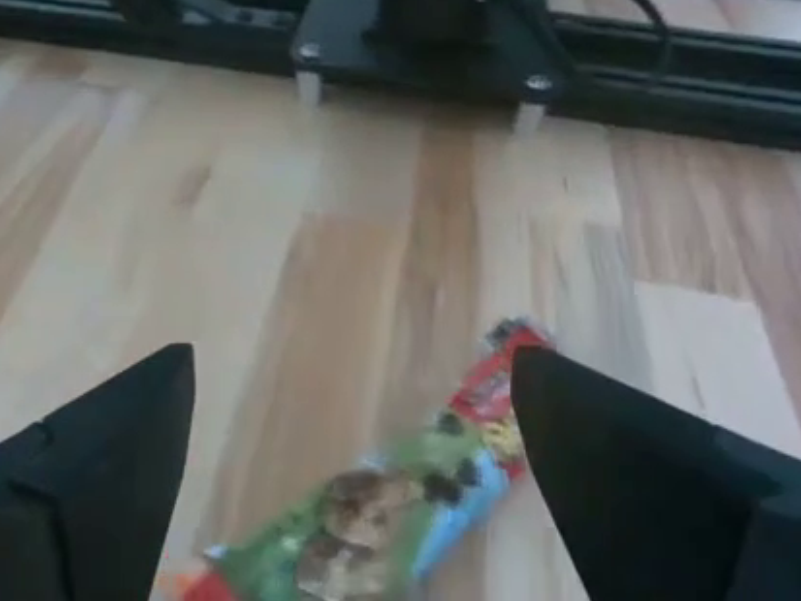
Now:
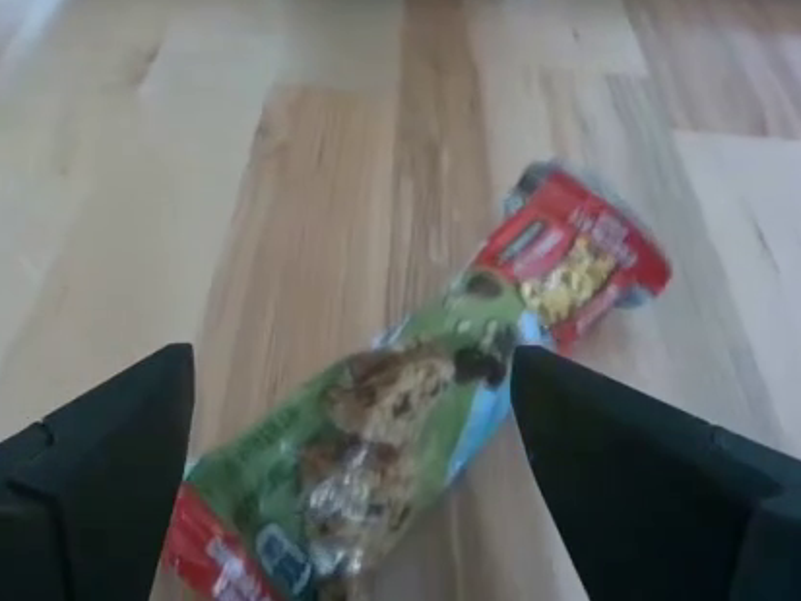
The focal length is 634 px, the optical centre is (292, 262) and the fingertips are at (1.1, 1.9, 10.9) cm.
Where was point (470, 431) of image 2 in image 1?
[431, 543]
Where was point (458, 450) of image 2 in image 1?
[421, 558]
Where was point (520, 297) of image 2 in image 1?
[479, 436]
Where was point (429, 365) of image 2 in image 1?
[404, 485]
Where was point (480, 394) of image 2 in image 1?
[441, 513]
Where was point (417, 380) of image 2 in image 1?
[394, 497]
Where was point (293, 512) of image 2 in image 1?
[289, 597]
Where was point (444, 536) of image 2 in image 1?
out of view
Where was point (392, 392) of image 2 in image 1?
[373, 506]
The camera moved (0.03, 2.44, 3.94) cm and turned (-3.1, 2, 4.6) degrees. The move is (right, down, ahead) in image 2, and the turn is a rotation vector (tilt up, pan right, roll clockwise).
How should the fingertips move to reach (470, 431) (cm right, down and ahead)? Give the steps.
Match in image 1: (431, 543)
Lens distortion: small
With the camera's turn undone = (431, 543) rotated by (3.1, -2, -4.6) degrees = (425, 490)
Shift in y = 490 - 431 = 59 px
Pixels from centre = 490 - 262 = 228 px
Depth = (focal length * move down - pixels from centre * move ahead) / shift = (634 * 2.44 - 228 * 3.94) / 59 = (1546.96 - 898.32) / 59 = 648.64 / 59 = 11.0 cm
Right of the camera = (x - centre x) * depth / focal length = (470 - 292) * 11.0 / 634 = 3.1 cm
Down from the camera = (y - centre y) * depth / focal length = (431 - 262) * 11.0 / 634 = 2.9 cm
From the fingertips = (right, down, depth) - fingertips = (3.1, 2.9, 11.0) - (1.1, 1.9, 10.9) = (2.0, 1.0, 0.1) cm
Would closing now pinch that exact spot? maybe
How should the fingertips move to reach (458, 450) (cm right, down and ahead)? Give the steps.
Match in image 1: (421, 558)
Lens distortion: small
With the camera's turn undone = (421, 558) rotated by (3.1, -2, -4.6) degrees = (417, 505)
Shift in y = 505 - 450 = 55 px
Pixels from centre = 505 - 262 = 243 px
Depth = (focal length * move down - pixels from centre * move ahead) / shift = (634 * 2.44 - 243 * 3.94) / 55 = (1546.96 - 957.42) / 55 = 589.54 / 55 = 10.7 cm
Right of the camera = (x - centre x) * depth / focal length = (458 - 292) * 10.7 / 634 = 2.8 cm
Down from the camera = (y - centre y) * depth / focal length = (450 - 262) * 10.7 / 634 = 3.2 cm
From the fingertips = (right, down, depth) - fingertips = (2.8, 3.2, 10.7) - (1.1, 1.9, 10.9) = (1.7, 1.3, -0.2) cm
Would closing now pinch that exact spot? maybe
